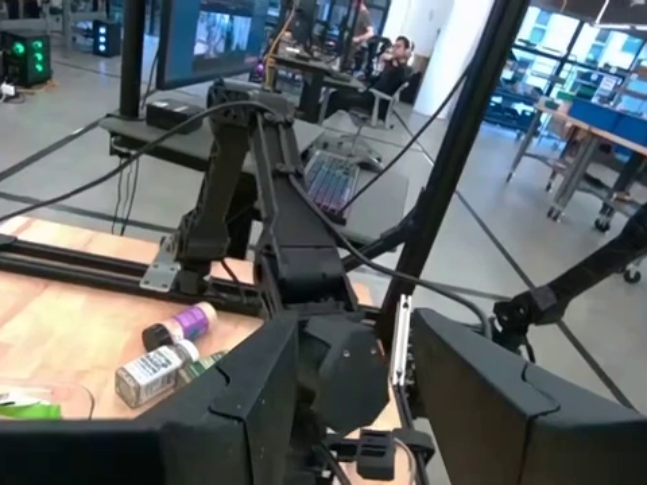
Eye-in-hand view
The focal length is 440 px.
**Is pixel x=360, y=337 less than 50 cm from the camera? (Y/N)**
Y.

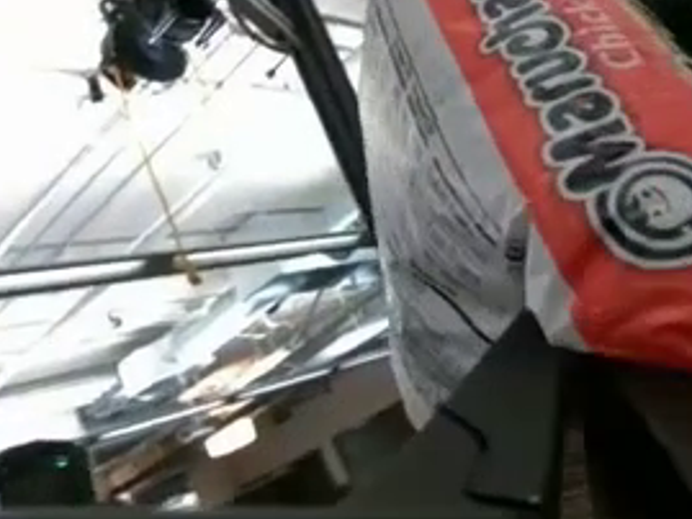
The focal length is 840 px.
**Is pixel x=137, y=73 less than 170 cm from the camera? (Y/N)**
N.

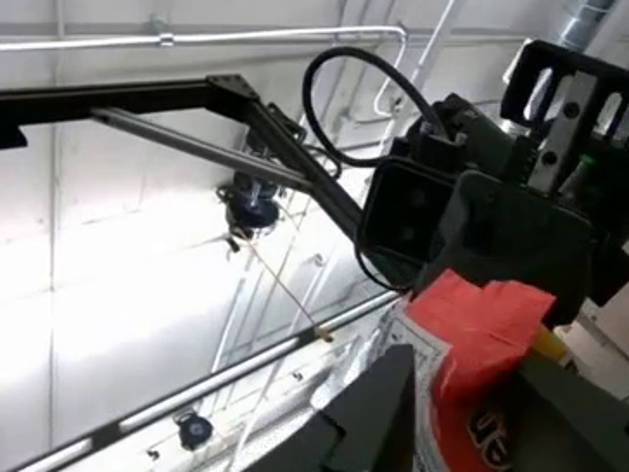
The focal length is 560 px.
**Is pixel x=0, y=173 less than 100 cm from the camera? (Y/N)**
N.

